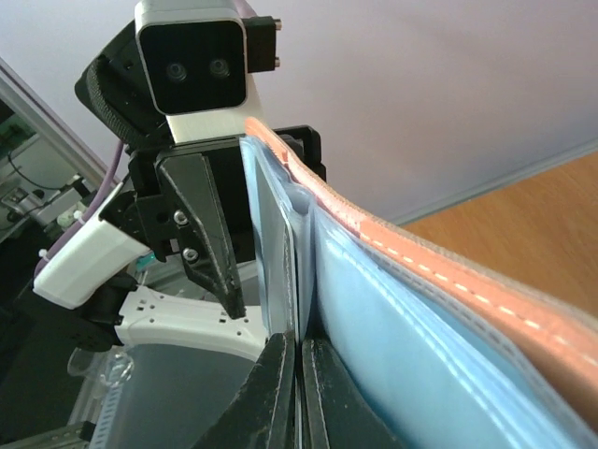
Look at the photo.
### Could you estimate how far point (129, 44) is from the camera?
The camera is 8.4 in from point (129, 44).

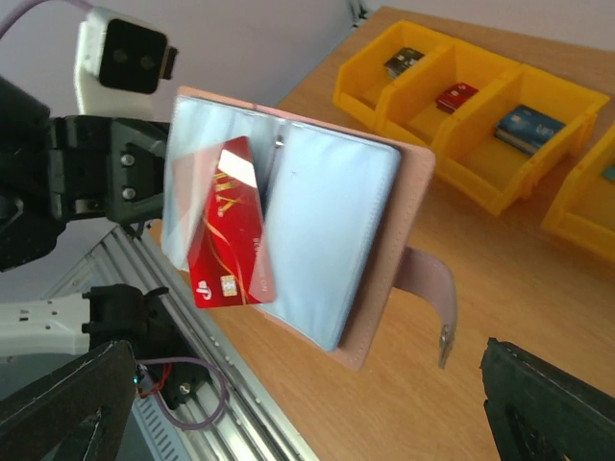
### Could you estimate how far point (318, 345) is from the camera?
The camera is 6.6 in from point (318, 345).

